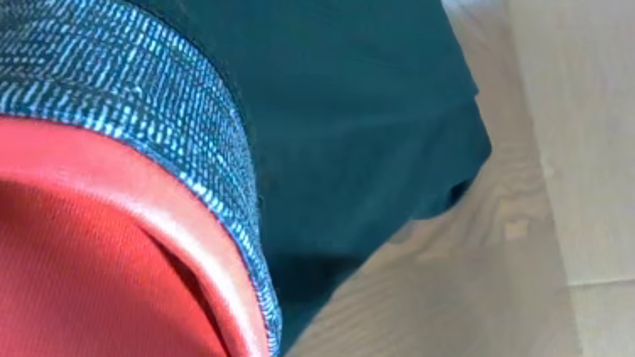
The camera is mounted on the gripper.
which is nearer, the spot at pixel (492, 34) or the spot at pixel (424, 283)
spot at pixel (424, 283)
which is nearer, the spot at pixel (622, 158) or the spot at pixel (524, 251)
spot at pixel (524, 251)
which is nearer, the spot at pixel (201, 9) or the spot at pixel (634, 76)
spot at pixel (201, 9)
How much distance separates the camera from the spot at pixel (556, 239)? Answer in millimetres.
780
